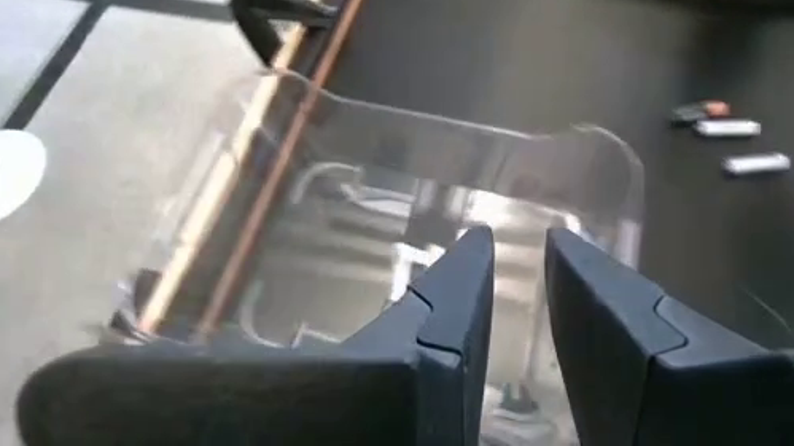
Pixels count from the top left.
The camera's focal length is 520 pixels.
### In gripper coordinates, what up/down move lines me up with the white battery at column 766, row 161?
7.4 centimeters down.

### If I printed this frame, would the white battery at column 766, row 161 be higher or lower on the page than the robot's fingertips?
Higher.

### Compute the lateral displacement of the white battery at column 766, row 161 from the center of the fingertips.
21.0 centimeters right.

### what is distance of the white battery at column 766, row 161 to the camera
38.5 centimeters.

